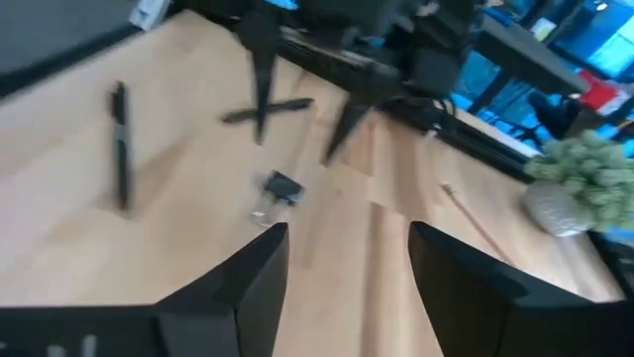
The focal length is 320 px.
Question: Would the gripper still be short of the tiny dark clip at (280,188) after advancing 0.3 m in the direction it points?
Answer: no

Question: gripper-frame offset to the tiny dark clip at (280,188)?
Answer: Shift 0.050 m left, 0.057 m down and 0.176 m forward.

